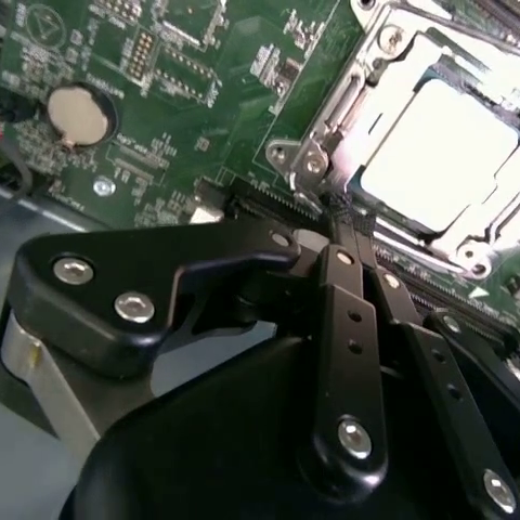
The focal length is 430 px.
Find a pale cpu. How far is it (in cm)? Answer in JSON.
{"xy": [440, 152], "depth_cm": 14.4}
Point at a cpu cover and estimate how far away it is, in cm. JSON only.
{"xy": [418, 184], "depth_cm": 15.1}
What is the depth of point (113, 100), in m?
0.148
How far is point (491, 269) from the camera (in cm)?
17.7
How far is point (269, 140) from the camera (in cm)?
15.3
